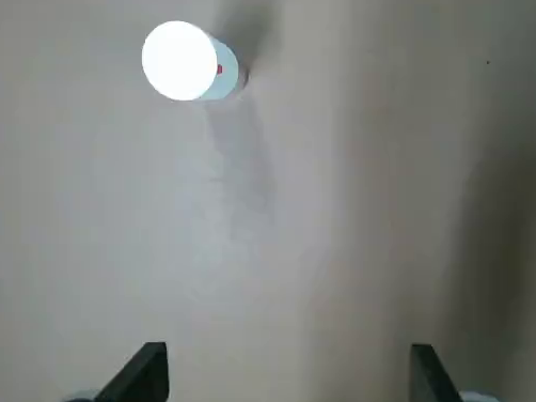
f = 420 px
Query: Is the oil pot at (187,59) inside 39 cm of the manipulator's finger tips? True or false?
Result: True
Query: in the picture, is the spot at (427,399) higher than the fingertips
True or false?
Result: False
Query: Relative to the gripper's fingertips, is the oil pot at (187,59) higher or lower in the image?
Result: Higher
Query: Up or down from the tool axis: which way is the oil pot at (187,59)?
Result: Up
